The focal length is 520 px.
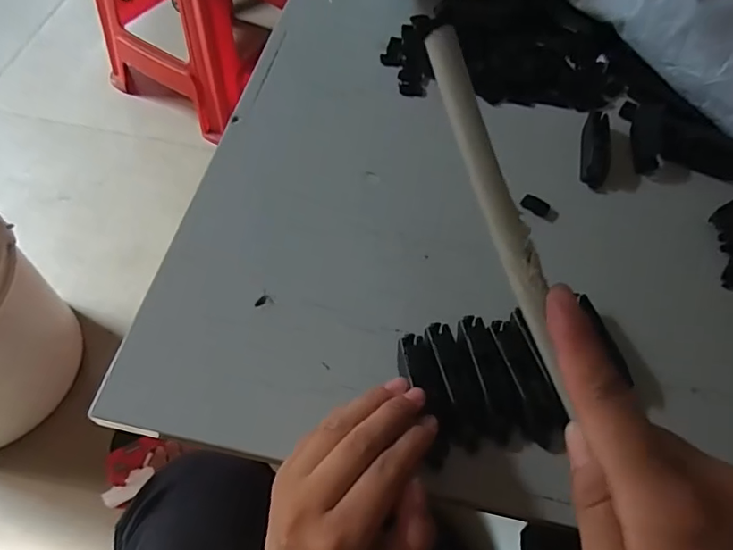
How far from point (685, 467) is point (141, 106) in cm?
118.8

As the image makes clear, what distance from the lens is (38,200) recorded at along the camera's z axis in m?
1.03

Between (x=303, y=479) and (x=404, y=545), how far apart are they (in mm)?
55

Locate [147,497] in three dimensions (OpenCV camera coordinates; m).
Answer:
(-0.160, 0.163, 0.382)

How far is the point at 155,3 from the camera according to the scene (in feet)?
3.83

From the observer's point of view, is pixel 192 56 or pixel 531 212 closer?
pixel 531 212

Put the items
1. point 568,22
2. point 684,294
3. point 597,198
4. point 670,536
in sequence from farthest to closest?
1. point 568,22
2. point 597,198
3. point 684,294
4. point 670,536

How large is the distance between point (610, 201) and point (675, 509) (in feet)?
1.00

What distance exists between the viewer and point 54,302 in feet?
2.73

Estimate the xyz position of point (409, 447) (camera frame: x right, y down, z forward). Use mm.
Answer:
(21, 84, 253)

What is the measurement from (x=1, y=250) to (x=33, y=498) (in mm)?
397

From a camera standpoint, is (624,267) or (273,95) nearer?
(624,267)

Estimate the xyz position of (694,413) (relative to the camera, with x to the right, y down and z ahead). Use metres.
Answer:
(0.202, 0.086, 0.322)

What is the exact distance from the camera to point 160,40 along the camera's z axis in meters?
1.21

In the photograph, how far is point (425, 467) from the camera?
0.29 metres

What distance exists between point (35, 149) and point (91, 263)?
32.6 centimetres

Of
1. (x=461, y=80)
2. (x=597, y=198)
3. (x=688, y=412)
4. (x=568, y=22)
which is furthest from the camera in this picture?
(x=568, y=22)

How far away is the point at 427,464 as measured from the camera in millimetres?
291

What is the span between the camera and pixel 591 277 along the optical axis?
0.37 metres

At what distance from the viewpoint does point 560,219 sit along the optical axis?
0.39m

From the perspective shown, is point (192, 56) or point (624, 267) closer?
point (624, 267)

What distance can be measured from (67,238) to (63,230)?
2.4cm

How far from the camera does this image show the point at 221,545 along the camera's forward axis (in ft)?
1.13
